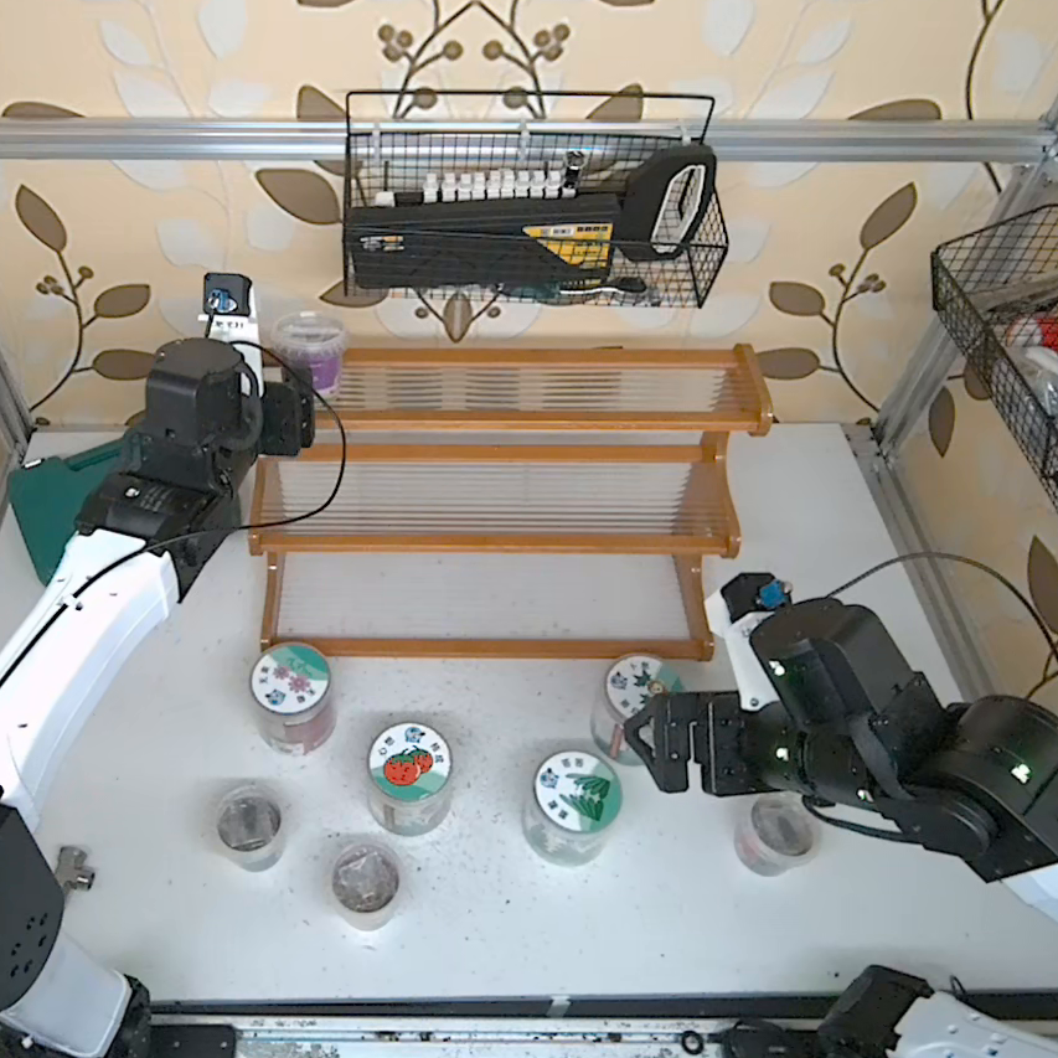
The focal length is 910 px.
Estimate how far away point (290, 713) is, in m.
0.89
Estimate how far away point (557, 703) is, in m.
0.98
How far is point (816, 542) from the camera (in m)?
1.10
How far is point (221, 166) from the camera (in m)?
0.97
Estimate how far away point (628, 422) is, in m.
0.83
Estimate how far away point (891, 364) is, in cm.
117.5
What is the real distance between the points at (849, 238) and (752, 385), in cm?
33.7
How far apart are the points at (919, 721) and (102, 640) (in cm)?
45.4
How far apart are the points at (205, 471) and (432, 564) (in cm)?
52.8
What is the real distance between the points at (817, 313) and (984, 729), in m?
0.78
